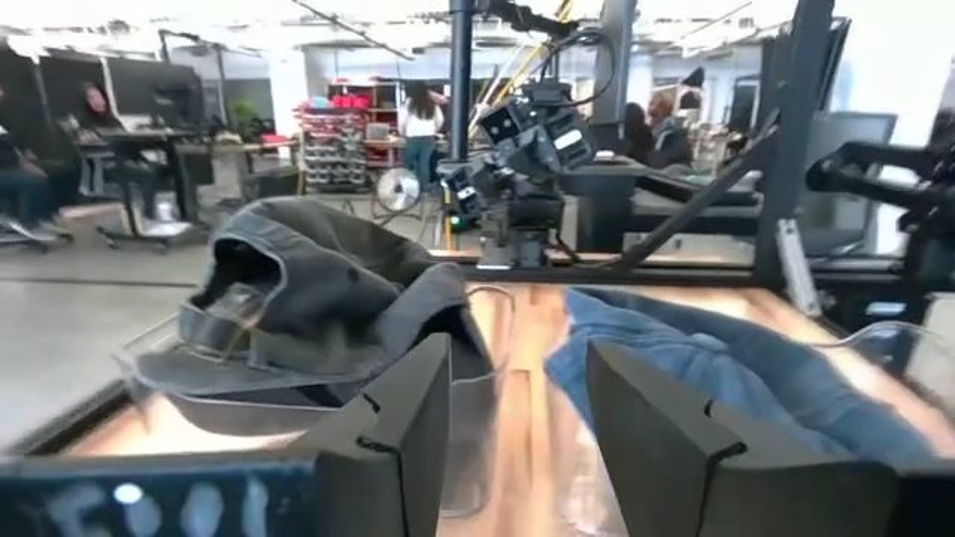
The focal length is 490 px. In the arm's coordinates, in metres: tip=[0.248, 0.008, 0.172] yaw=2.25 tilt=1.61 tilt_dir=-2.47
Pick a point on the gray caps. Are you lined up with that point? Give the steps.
Gray caps: pixel (299, 284)
Going straight down, the gripper lands: below the image
Offset right in the image ≈ -0.102 m
Offset up in the image ≈ 0.132 m
Image right, in the arm's axes = (cos(yaw), sin(yaw)) = (cos(2.25), sin(2.25)) = (-0.628, 0.778)
Image up, in the arm's axes = (-sin(yaw), cos(yaw)) = (-0.778, -0.628)
Move = offset right × image right + offset up × image up = -0.102 × (-0.628, 0.778) + 0.132 × (-0.778, -0.628) = (-0.039, -0.162) m
Target = tip + move = (0.248, 0.008) + (-0.039, -0.162) = (0.209, -0.154) m
Distance to move = √((-0.039)² + (-0.162)²) = 0.167 m
Lined up (within 0.02 m)? 0.167 ≥ 0.02, so no
